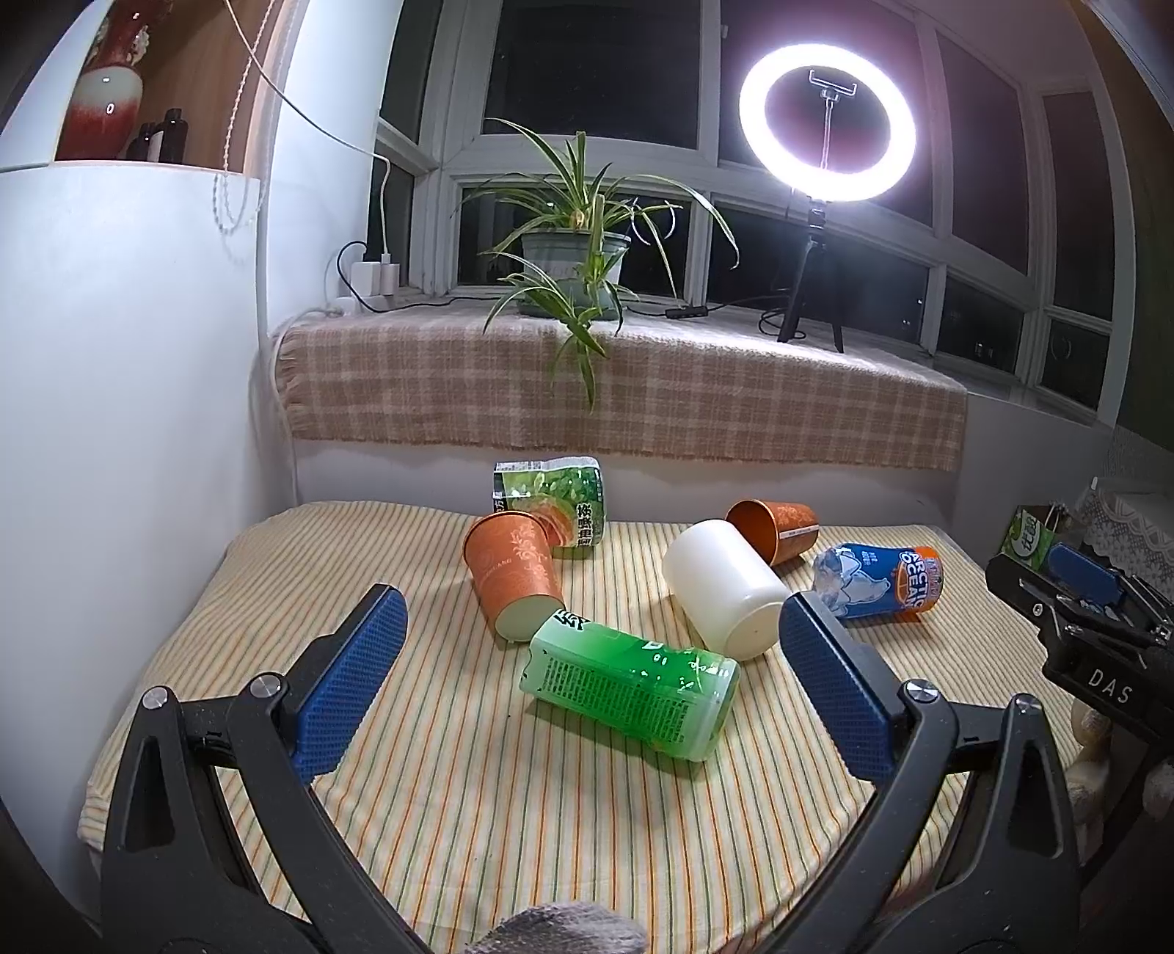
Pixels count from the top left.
In terms of width, is the orange paper cup seen at column 514, row 571 larger than 1 inch? Answer yes or no.
Answer: yes
With the orange paper cup seen at column 514, row 571 as reference, answer right or left: where is the blue-orange can-like cup seen at column 881, row 584 in the image?
Answer: right
In the photo, is the orange paper cup seen at column 514, row 571 further right or further left than the copper cup seen at column 775, row 525?
Answer: left
Looking at the picture, would you say the blue-orange can-like cup seen at column 881, row 584 is left or right of the green tea cup seen at column 555, row 500?
Answer: right
To put the orange paper cup seen at column 514, row 571 where the white cup seen at column 727, row 585 is, should it go right or left in the photo?
Answer: right
